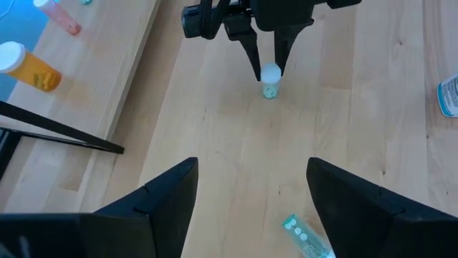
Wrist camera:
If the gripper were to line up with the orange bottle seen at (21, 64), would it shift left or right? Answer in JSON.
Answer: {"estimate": "left"}
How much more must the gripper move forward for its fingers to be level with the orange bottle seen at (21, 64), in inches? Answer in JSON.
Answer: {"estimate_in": 8.8}
